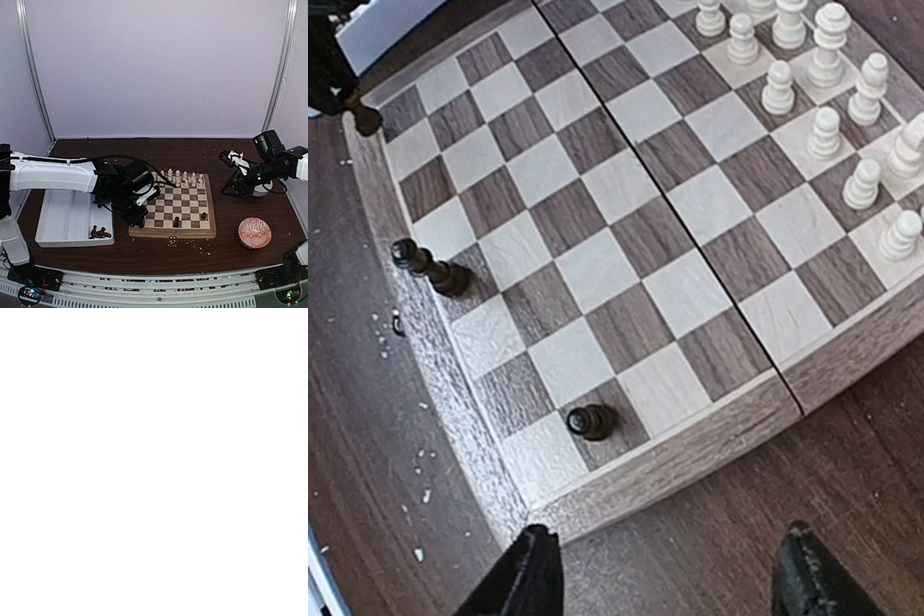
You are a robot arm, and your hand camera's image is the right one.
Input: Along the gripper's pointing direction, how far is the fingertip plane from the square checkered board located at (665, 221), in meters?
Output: 0.168
